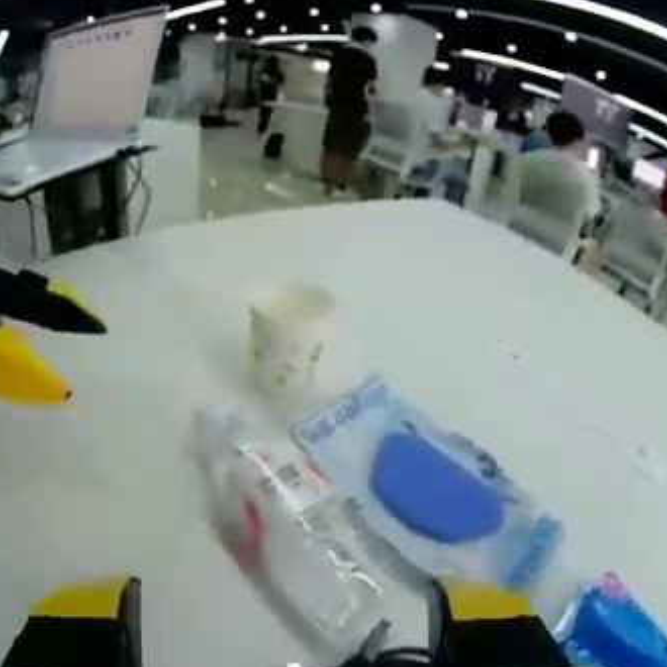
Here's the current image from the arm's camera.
By my estimate, the small blue packet at pixel x=609, y=631 is 185 millimetres from the camera.
From where the picture was taken, the cup at pixel x=296, y=332 is about 318 millimetres away.
A string stretched from the cup at pixel x=296, y=332 to the small blue packet at pixel x=609, y=631 would measure 315 millimetres.
A grasp on the cup at pixel x=296, y=332 requires a jaw opening of about 61 millimetres.
The span of the cup at pixel x=296, y=332 along its longest direction is 92 millimetres.
